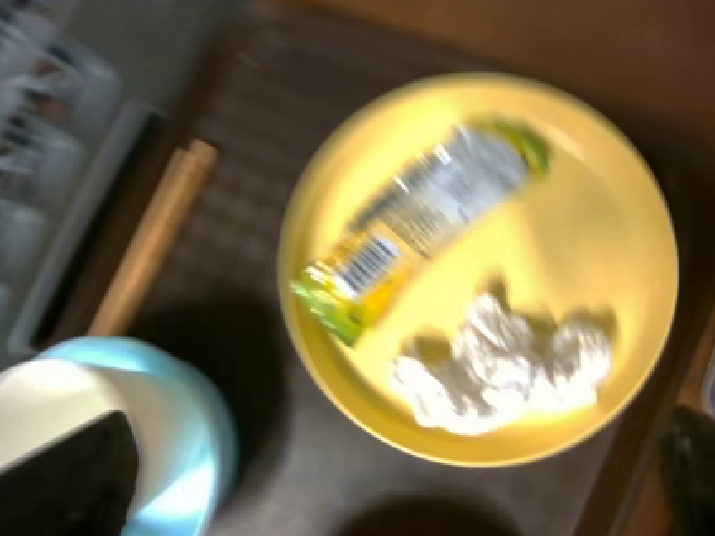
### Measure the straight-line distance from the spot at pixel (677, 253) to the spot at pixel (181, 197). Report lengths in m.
0.267m.

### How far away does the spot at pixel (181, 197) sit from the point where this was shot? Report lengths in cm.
31.4cm.

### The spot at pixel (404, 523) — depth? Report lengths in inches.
10.5in.

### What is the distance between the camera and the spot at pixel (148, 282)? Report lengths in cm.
31.4cm.

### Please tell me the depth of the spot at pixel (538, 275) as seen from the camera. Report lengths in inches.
10.3in.

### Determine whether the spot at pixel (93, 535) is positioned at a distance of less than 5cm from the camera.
No.

